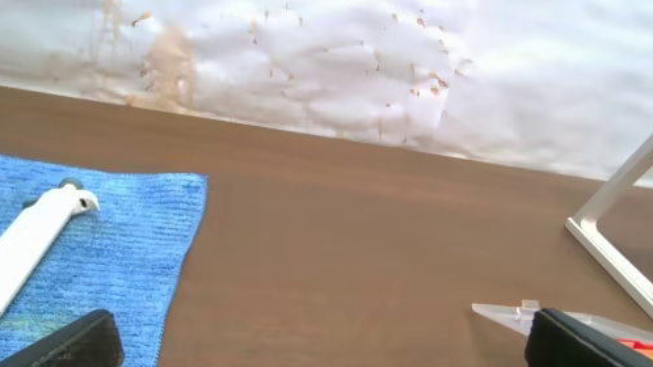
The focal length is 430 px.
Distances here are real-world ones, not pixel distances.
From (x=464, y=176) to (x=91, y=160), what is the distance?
0.482 metres

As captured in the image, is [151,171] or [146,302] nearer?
[146,302]

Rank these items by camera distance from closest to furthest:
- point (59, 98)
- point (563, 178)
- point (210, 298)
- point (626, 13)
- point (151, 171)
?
1. point (210, 298)
2. point (151, 171)
3. point (59, 98)
4. point (626, 13)
5. point (563, 178)

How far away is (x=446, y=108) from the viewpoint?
63.8cm

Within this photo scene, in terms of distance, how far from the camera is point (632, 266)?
469mm

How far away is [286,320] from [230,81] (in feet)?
1.231

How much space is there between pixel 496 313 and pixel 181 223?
0.285 metres

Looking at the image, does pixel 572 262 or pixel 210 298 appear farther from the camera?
pixel 572 262

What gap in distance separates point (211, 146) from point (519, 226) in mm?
392

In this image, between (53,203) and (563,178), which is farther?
(563,178)

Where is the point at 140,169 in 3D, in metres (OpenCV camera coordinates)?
(-0.199, -0.015, 0.451)

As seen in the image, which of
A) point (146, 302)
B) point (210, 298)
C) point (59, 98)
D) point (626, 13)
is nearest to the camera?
point (146, 302)

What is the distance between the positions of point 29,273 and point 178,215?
129 millimetres

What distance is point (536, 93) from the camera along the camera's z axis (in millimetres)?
644

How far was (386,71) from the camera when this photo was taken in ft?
1.976

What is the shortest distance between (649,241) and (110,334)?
2.185 feet

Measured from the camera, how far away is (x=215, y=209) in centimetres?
42.1

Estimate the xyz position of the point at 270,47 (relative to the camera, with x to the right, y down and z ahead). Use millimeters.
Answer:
(-75, -183, 571)

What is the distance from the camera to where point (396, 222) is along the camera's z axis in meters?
0.472

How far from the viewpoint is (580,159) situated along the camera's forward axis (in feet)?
2.316

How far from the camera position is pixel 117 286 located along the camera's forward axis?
30.8 cm

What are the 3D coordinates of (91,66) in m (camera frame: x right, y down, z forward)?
(-0.315, -0.157, 0.556)

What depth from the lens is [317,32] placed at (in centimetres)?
56.8
